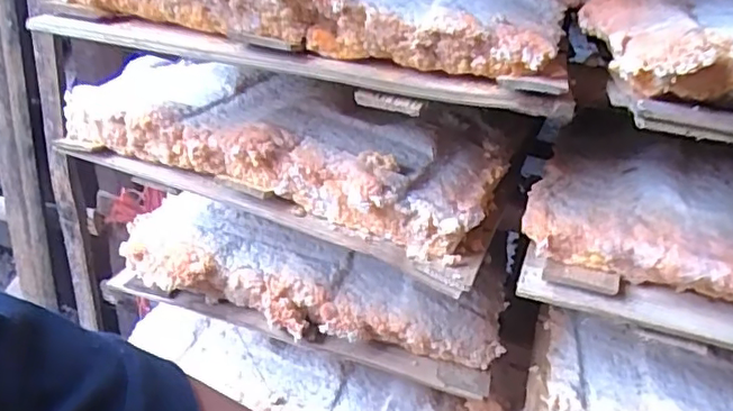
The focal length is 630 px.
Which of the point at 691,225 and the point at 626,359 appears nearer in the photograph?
the point at 691,225

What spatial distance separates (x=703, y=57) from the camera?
183 mm

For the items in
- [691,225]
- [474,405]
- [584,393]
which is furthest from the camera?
[474,405]

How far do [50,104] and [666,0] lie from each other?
34.6 centimetres

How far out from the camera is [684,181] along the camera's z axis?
0.933 feet

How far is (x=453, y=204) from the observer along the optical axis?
0.28m

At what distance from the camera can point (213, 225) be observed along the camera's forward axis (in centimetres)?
36.8

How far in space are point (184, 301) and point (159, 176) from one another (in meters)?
0.09

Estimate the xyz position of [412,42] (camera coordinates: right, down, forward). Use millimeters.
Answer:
(17, -60, 230)

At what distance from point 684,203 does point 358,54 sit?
0.15m

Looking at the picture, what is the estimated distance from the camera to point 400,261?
0.27m

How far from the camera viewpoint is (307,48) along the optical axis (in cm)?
25.0

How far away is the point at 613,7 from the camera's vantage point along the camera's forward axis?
0.23 m

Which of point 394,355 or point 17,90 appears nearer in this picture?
point 394,355

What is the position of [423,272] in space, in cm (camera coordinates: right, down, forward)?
(2.4, 2.8, 26.6)

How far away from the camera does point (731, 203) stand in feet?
0.89

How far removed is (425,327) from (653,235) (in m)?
0.13

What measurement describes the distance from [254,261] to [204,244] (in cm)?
3.0

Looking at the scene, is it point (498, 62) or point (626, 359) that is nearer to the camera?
point (498, 62)

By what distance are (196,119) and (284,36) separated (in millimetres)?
80

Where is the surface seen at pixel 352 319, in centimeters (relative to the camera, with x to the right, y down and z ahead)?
(-0.7, 6.1, 33.4)

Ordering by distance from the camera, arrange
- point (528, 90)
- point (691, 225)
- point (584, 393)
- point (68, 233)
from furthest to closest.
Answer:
point (68, 233), point (584, 393), point (691, 225), point (528, 90)

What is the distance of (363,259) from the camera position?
364mm
